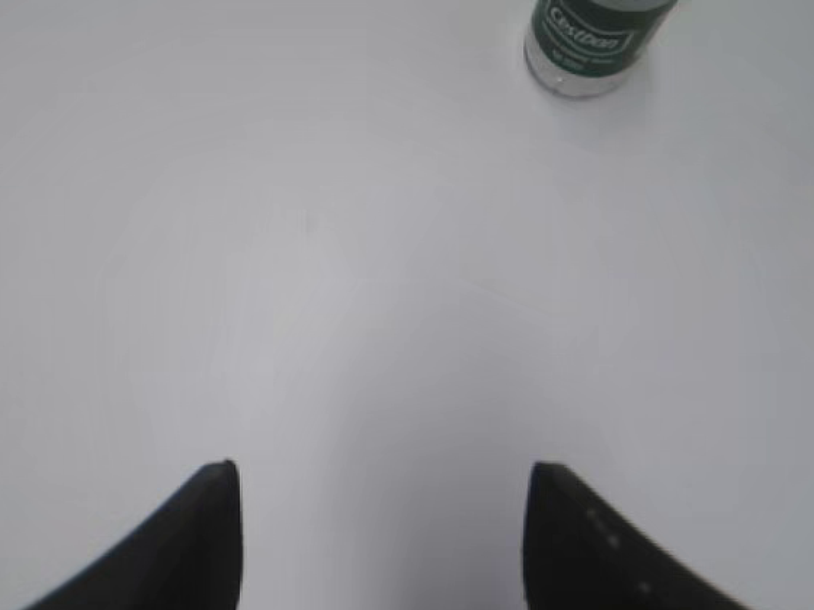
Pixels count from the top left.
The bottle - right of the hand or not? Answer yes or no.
Yes.

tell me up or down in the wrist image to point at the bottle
Up.

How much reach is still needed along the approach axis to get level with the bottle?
9.8 in.

